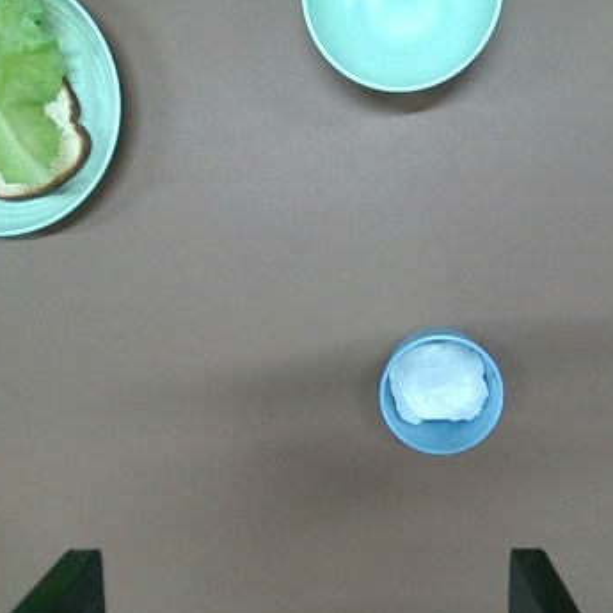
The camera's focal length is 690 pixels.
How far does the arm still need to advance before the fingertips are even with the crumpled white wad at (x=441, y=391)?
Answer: 31.7 cm
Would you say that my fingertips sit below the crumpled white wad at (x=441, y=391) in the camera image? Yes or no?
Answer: Yes
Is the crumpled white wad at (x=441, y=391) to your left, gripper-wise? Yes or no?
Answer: No
